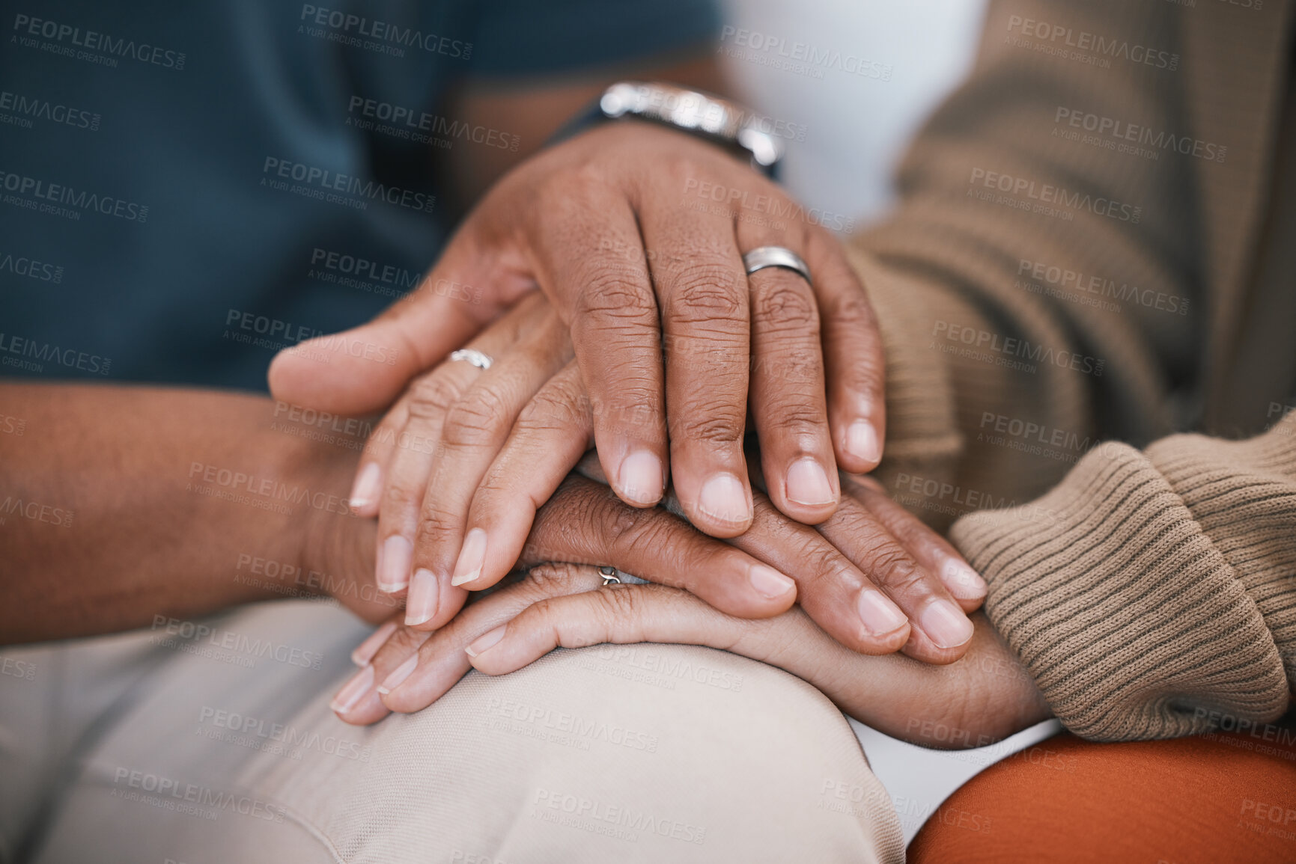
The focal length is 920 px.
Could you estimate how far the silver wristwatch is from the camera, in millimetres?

270 millimeters

